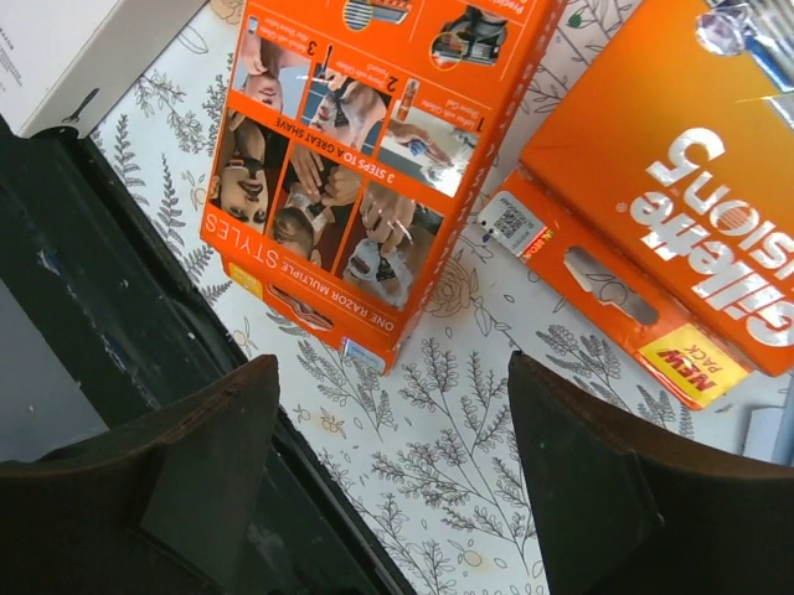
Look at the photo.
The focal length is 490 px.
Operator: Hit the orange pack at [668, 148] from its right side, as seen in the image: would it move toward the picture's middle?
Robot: Yes
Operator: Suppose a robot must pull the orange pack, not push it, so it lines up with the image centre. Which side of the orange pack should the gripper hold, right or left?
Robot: Left
